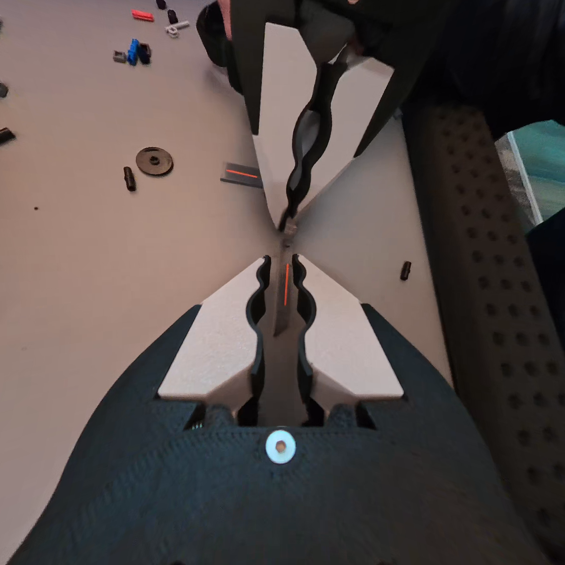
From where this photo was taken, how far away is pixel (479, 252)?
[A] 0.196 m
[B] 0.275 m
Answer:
[A] 0.196 m
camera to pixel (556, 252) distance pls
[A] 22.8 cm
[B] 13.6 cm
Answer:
[A] 22.8 cm
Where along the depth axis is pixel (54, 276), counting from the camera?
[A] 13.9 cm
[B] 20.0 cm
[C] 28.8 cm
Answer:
[A] 13.9 cm
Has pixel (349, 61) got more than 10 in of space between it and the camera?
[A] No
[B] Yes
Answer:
[A] No
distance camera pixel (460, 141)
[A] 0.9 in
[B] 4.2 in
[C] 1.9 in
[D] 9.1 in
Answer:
[D] 9.1 in
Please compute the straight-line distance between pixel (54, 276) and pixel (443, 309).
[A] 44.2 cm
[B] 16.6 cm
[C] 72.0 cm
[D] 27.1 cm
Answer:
[D] 27.1 cm
